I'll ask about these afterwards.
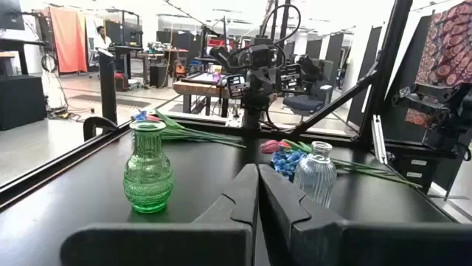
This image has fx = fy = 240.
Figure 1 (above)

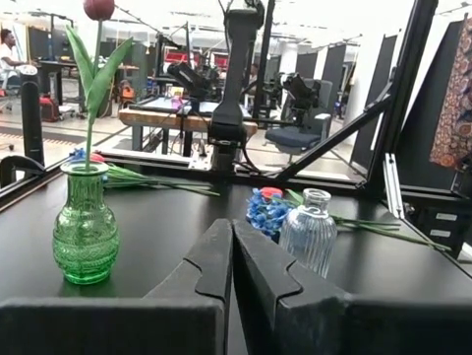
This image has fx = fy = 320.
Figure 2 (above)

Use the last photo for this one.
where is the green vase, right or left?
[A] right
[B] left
B
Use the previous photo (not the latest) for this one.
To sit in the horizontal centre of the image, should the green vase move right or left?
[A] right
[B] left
A
